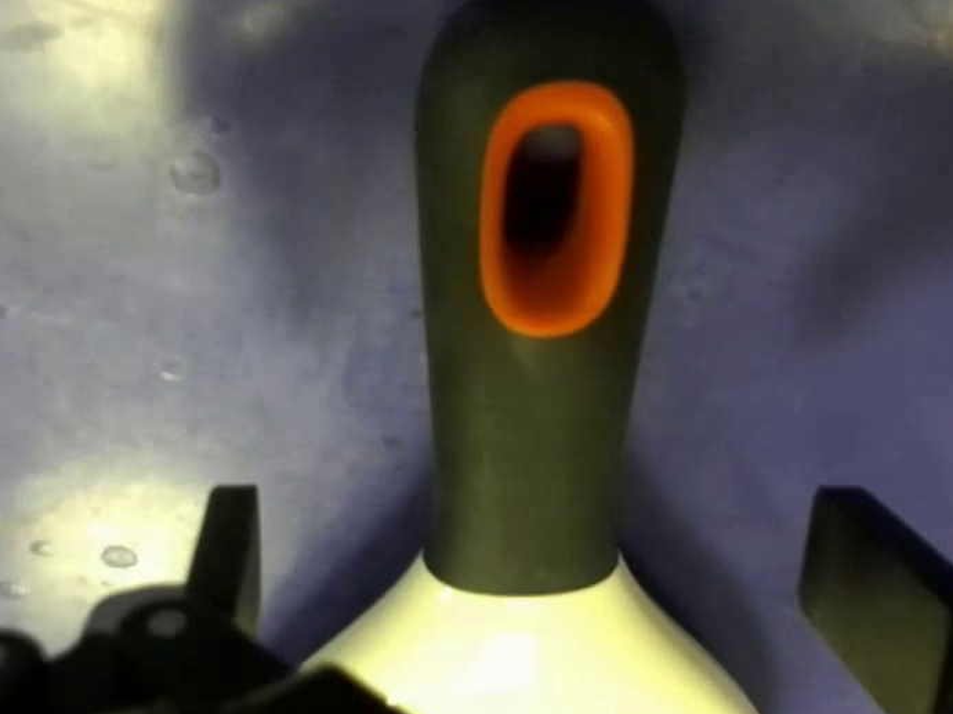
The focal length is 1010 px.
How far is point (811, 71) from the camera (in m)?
0.154
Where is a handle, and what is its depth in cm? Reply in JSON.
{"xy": [547, 98], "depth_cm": 13.4}
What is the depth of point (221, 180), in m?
0.166
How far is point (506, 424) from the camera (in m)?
0.165
